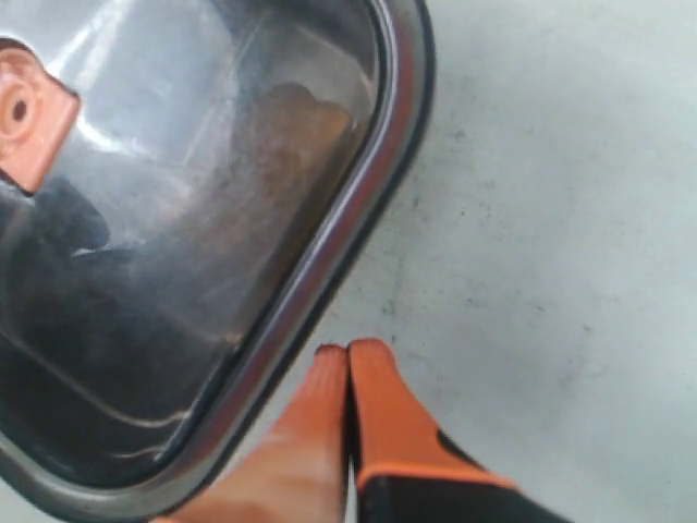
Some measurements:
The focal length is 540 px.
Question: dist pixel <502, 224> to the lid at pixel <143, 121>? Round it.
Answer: 0.13m.

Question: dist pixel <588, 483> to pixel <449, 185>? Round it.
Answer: 0.10m.

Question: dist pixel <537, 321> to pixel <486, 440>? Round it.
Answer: 0.04m.

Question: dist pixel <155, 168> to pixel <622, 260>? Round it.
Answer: 0.16m.

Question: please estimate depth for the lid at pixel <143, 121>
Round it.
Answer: 0.19m.

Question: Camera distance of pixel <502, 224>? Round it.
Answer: 0.17m.

